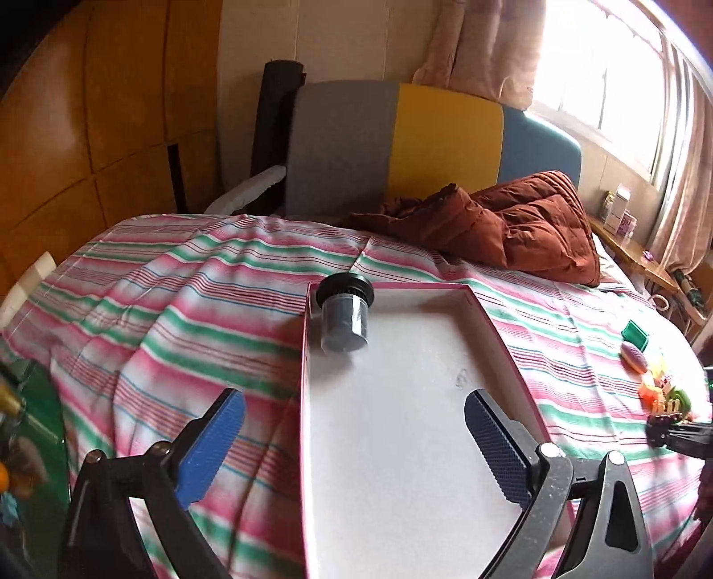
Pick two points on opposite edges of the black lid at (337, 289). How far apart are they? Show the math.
Real size ≈ 5.4 cm
Endpoints: (317, 290), (373, 288)
Size in pixels = sqrt((373 - 317)^2 + (290 - 288)^2) = 56 px
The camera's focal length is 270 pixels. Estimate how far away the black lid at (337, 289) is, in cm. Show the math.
Depth = focal length * real size / size in pixels = 270 * 5.4 / 56 = 26.0 cm
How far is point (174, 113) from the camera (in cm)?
71.2
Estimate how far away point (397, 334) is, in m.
0.282
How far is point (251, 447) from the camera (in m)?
0.185
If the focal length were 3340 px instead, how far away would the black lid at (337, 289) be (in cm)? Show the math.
Depth = focal length * real size / size in pixels = 3340 * 5.4 / 56 = 322.1 cm
